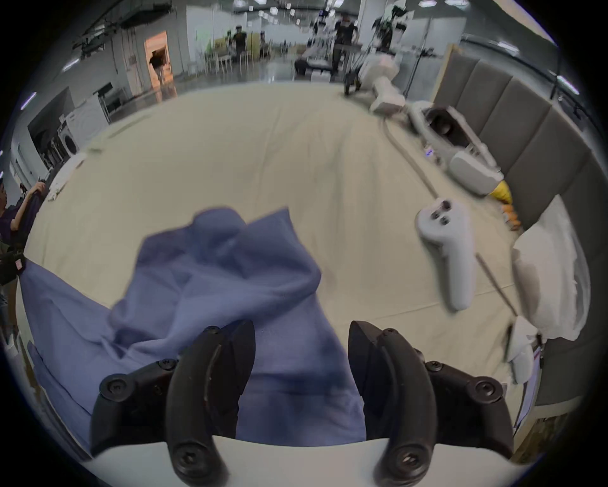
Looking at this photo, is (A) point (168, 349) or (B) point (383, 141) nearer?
(A) point (168, 349)

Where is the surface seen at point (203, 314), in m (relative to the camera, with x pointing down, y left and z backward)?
(0.065, 0.094, -0.143)

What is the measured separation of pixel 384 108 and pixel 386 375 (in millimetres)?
525

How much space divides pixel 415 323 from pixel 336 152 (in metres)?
0.234

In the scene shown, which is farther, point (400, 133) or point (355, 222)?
point (400, 133)

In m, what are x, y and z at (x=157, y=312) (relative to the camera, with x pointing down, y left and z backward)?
(0.076, 0.163, -0.146)

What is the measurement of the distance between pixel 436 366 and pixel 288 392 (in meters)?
0.108

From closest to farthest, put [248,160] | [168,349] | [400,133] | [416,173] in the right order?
[168,349] < [248,160] < [416,173] < [400,133]

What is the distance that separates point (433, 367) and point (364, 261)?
104mm

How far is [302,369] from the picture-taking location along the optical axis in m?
0.128

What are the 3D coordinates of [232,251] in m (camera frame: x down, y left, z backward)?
(0.008, 0.076, -0.179)

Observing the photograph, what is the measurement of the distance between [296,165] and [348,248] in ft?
0.406

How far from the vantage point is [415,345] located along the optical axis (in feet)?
0.393

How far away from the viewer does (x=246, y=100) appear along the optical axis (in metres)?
0.339

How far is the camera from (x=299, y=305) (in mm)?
167

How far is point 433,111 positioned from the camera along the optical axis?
0.281 m

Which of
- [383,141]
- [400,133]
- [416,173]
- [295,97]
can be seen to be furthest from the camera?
[295,97]

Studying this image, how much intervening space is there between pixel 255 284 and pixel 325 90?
0.595 m

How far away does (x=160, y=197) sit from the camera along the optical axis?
0.171 m

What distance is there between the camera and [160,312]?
0.147 metres

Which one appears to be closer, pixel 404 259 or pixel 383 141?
pixel 404 259

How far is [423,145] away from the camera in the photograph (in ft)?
0.936

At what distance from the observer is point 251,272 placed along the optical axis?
176 millimetres
